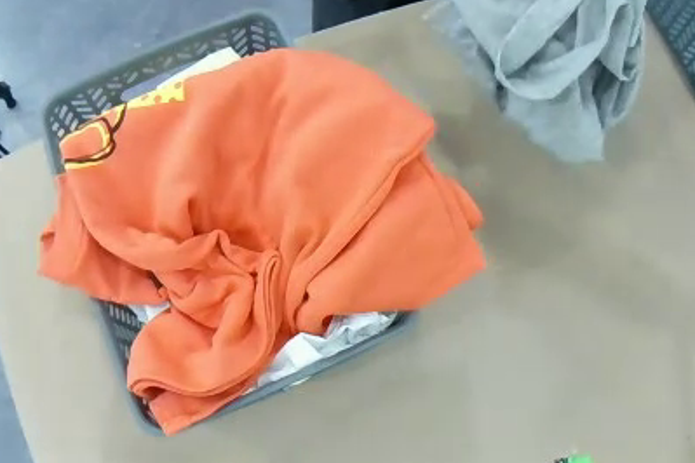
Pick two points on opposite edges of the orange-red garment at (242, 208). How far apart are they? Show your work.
True span ≈ 22.5 cm
Opposite edges: (174, 79), (321, 358)
Span in the image = sqrt((321 - 174)^2 + (358 - 79)^2) = 315 px
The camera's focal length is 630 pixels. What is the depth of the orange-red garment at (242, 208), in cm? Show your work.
Distance from the camera = focal length * true span / span in the image = 630 * 22.5 / 315 = 45.0 cm
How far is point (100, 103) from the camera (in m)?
0.50
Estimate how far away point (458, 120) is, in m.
0.62
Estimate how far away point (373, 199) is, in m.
0.41
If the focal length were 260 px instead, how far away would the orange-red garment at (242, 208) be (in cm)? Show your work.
Distance from the camera = focal length * true span / span in the image = 260 * 22.5 / 315 = 18.6 cm
